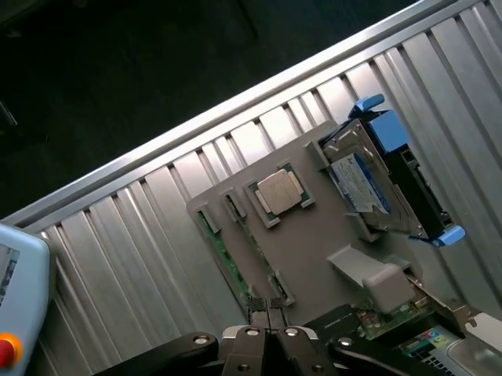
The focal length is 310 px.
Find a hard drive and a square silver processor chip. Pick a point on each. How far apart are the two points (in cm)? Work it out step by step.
Hard drive: at (375, 172), depth ≈ 24.3 cm
Square silver processor chip: at (279, 191), depth ≈ 35.7 cm
Gap in the image plane ≈ 6.6 cm
Depth gap = 35.7 - 24.3 = 11.4 cm
Distance = √(gap in the image plane² + depth gap²) = √(6.6² + 11.4²) = 13.2 cm
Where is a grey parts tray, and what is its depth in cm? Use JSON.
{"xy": [272, 254], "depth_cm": 36.7}
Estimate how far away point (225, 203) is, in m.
0.348
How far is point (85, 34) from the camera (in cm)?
127.9
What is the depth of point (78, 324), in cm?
37.8
